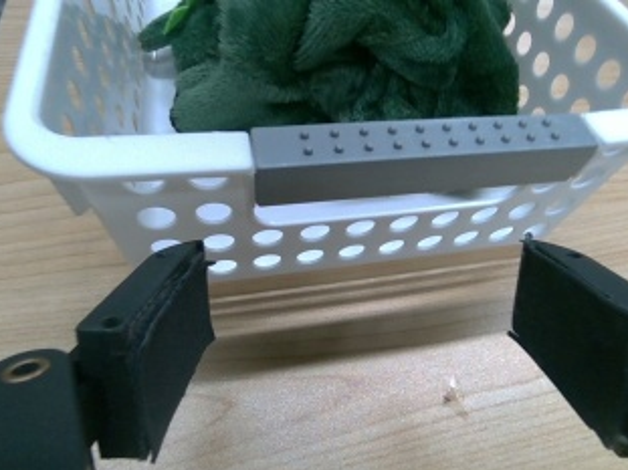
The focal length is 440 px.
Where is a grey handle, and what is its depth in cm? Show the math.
Position in the image: (421, 158)
Endpoints: (422, 119), (427, 192)
Span in the image = √((427 − 422)² + (192 − 119)²) = 73 px
Real span ≈ 1.6 cm
Depth = focal length × real span / span in the image = 440 × 1.6 / 73 = 9.6 cm
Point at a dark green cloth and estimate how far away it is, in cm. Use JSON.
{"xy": [344, 51], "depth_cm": 15.8}
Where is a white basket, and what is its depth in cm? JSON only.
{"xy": [79, 142], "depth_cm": 8.7}
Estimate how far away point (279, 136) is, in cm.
9.2
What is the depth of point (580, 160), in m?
0.105
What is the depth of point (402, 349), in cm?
14.9
